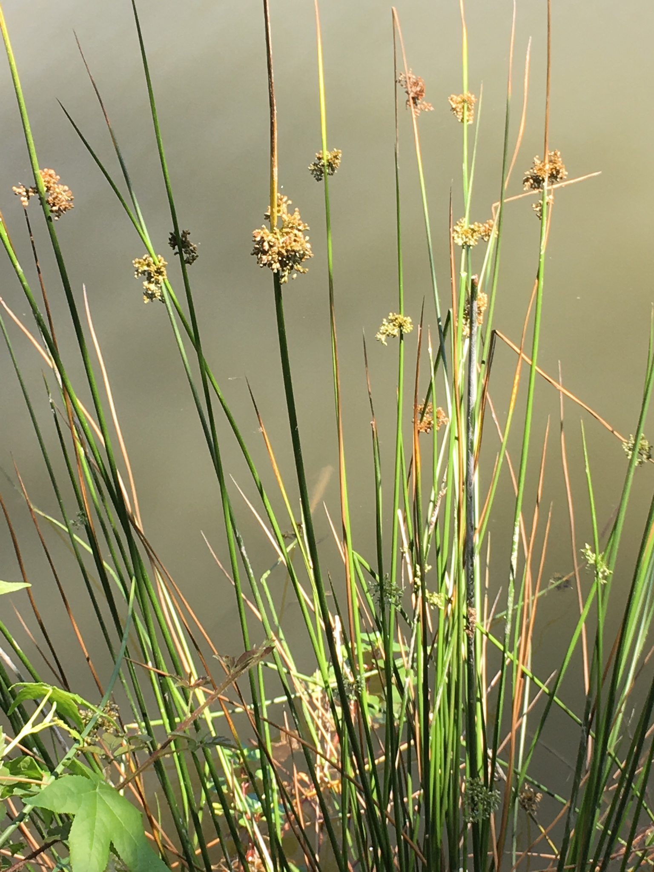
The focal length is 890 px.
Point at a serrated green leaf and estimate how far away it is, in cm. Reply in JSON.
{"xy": [55, 697], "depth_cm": 47.6}
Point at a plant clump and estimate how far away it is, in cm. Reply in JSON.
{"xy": [282, 242], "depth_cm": 43.8}
